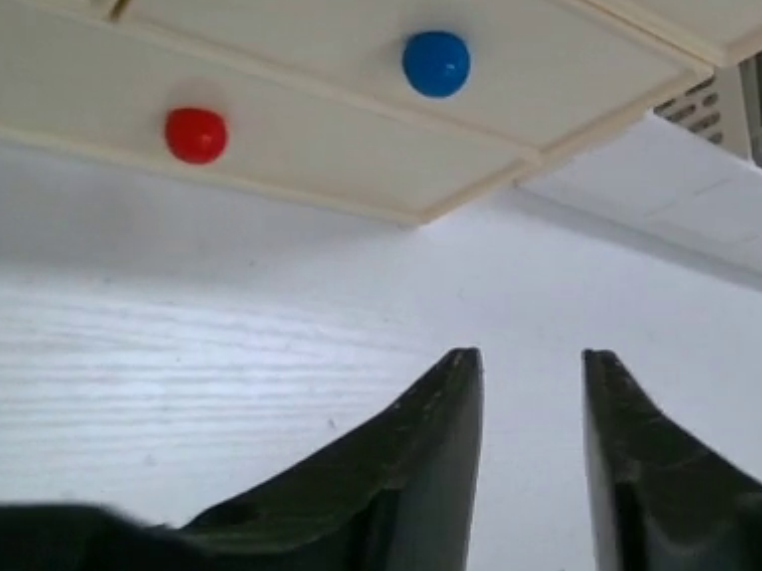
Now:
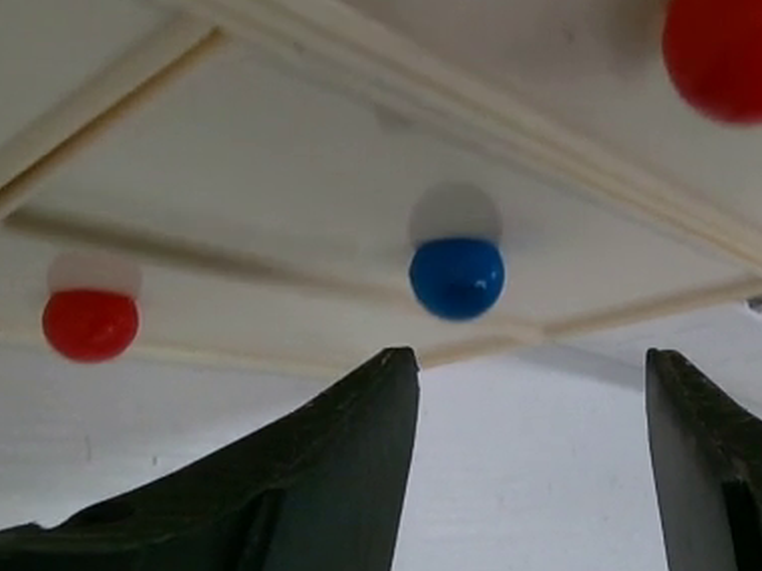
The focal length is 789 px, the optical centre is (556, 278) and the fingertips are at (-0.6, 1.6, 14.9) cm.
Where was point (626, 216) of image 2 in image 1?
[561, 4]
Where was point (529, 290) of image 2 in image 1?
[511, 97]
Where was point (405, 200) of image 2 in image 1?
out of view
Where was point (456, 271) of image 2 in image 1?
[435, 57]
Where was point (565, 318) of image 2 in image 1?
[554, 141]
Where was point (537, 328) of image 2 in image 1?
[536, 149]
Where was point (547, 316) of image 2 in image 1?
[539, 134]
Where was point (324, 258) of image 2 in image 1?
[346, 61]
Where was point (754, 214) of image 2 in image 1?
out of view
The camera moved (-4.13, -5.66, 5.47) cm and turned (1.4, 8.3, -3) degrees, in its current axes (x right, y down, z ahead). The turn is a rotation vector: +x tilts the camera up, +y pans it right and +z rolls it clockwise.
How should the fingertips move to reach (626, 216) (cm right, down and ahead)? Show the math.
Match in image 1: (561, 4)
Lens distortion: small
Corrected for the turn = (561, 4) rotated by (-1.4, -8.3, 3) degrees = (460, 21)
Parallax in y = 21 - 216 = -195 px
Pixels from centre = 21 - 278 = -257 px
Depth = (focal length * move down - pixels from centre * move ahead) / parallax = (789 * (-5.66) - (-257) * 5.47) / (-195) = (-4465.74 - (-1405.79)) / (-195) = -3059.95 / (-195) = 15.7 cm
Right of the camera = (x - centre x) * depth / focal length = (626 - 556) * 15.7 / 789 = 1.4 cm
Down from the camera = (y - centre y) * depth / focal length = (216 - 278) * 15.7 / 789 = -1.2 cm
From the fingertips = (right, down, depth) - fingertips = (1.4, -1.2, 15.7) - (-0.6, 1.6, 14.9) = (2.0, -2.8, 0.8) cm
If I closed now, would that point be between the fingertips? no
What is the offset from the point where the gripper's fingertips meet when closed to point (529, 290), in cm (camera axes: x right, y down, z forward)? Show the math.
Match in image 1: (511, 97)
Lens distortion: small
Corrected for the turn = (511, 97) rotated by (-1.4, -8.3, 3) degrees = (404, 109)
Parallax in y = 109 - 290 = -181 px
Pixels from centre = 109 - 278 = -169 px
Depth = (focal length * move down - pixels from centre * move ahead) / parallax = (789 * (-5.66) - (-169) * 5.47) / (-181) = (-4465.74 - (-924.43)) / (-181) = -3541.31 / (-181) = 19.6 cm
Right of the camera = (x - centre x) * depth / focal length = (529 - 556) * 19.6 / 789 = -0.7 cm
Down from the camera = (y - centre y) * depth / focal length = (290 - 278) * 19.6 / 789 = 0.3 cm
From the fingertips = (right, down, depth) - fingertips = (-0.7, 0.3, 19.6) - (-0.6, 1.6, 14.9) = (-0.1, -1.3, 4.7) cm
If I closed now, would that point be between the fingertips? no
